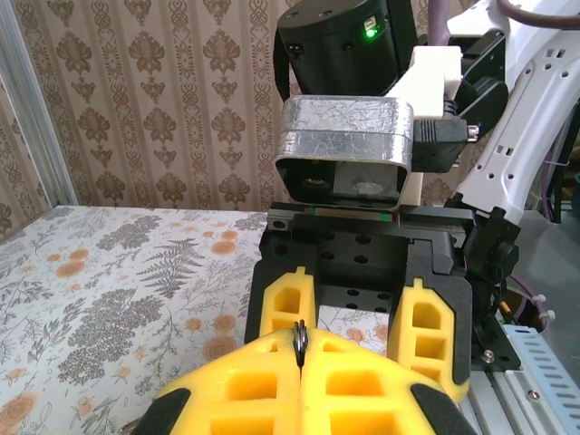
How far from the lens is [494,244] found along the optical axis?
1.218ft

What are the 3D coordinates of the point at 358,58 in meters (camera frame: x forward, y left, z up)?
(0.173, -0.032, 0.079)

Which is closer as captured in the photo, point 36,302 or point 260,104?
point 36,302

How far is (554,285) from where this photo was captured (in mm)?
504

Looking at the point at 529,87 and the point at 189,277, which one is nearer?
the point at 529,87

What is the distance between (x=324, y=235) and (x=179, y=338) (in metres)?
0.334

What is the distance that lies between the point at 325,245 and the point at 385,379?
0.325ft

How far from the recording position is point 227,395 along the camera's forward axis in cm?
7.0

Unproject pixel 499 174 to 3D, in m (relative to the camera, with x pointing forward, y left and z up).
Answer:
(0.367, -0.217, 0.046)

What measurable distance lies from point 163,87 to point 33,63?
25.5 cm

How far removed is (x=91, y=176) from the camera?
778 mm

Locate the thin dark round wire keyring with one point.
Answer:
[301,343]

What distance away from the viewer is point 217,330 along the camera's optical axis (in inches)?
17.19

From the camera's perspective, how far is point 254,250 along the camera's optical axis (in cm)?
59.2

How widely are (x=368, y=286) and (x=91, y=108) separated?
2.391 ft

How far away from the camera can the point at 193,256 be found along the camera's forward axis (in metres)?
0.580

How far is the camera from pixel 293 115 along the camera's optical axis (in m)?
0.108
